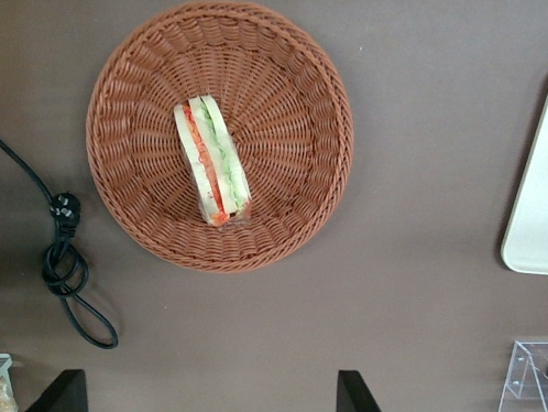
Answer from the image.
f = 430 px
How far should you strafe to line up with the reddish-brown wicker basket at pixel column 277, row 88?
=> Right 4.9 centimeters.
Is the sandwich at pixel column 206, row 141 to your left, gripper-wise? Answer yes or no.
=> Yes.
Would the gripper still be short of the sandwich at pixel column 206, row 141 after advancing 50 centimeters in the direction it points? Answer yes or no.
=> No.
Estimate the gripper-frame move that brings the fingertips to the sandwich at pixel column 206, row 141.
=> Left 2.9 centimeters, up 10.7 centimeters, forward 30.9 centimeters.
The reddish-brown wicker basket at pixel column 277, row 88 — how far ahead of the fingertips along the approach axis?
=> Roughly 35.5 centimeters.
